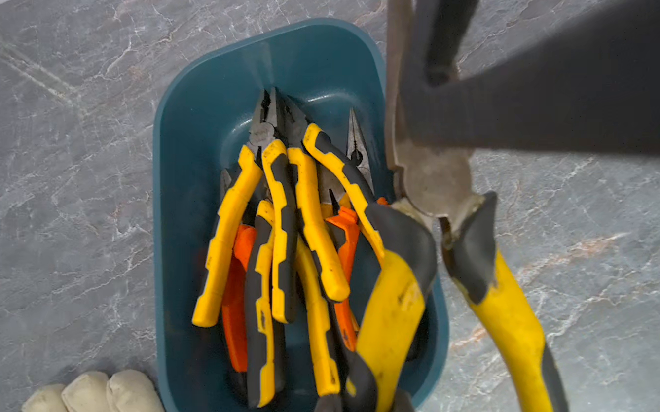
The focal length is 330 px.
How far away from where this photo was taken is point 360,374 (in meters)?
0.071

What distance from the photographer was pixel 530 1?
27.4cm

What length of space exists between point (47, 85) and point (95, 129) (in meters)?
0.096

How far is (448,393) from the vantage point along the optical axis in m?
0.209

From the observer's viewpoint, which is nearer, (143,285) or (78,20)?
(143,285)

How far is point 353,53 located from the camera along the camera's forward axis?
0.801 feet

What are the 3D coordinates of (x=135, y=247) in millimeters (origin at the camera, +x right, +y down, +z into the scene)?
(-168, 35, 302)

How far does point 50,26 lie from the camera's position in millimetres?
419

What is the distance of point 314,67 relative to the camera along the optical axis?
27.0 centimetres

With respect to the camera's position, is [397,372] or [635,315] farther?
[635,315]

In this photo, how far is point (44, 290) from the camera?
31.3 cm

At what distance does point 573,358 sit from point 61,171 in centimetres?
46.0

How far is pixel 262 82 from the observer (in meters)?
0.277

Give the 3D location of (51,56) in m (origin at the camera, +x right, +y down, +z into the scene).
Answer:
(-0.307, -0.155, 0.404)

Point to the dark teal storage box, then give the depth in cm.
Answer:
(205,148), 28.5 cm

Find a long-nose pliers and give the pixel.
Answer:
(434, 178)

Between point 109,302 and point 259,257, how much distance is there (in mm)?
169

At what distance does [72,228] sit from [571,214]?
0.419 metres

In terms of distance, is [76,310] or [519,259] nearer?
[519,259]
